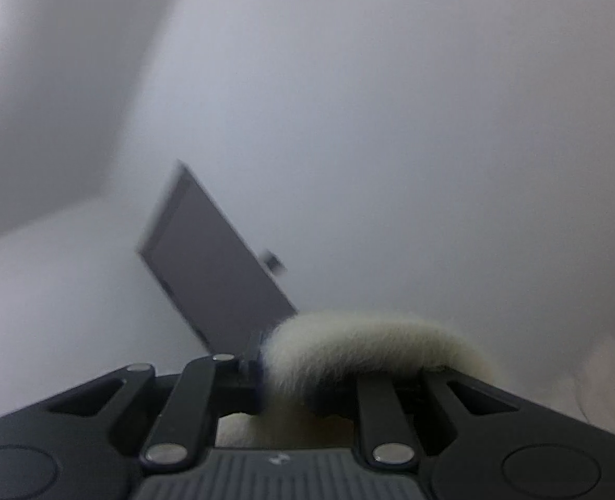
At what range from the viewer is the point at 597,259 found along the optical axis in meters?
0.994

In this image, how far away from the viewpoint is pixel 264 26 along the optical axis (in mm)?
1344

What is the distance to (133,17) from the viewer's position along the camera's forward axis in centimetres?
150.3

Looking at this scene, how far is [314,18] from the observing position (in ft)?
4.024

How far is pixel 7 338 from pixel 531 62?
2775 mm

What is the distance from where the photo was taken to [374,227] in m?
1.462

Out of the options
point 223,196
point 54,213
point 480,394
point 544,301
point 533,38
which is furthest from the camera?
point 54,213

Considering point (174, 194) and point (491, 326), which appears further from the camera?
point (174, 194)

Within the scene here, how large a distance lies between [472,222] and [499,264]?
6.85 inches

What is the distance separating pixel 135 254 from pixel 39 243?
0.694 meters

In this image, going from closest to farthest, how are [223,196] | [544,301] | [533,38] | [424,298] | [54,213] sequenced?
[533,38] < [544,301] < [424,298] < [223,196] < [54,213]

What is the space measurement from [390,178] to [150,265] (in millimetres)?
1874

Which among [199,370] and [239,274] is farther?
[239,274]

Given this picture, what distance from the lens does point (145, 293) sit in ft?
8.109

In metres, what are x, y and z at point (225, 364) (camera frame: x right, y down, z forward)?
(-0.021, 0.030, 0.096)

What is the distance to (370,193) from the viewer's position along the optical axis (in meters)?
1.416

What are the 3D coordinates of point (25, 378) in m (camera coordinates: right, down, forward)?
(-1.613, 0.737, 1.738)

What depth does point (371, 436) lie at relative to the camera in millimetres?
63

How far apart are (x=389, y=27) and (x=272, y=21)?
476 millimetres

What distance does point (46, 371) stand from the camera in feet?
6.031

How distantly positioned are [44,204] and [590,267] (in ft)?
9.330

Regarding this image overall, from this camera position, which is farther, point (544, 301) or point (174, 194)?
point (174, 194)

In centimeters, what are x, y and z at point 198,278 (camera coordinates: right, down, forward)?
(-65.0, 17.1, 227.9)
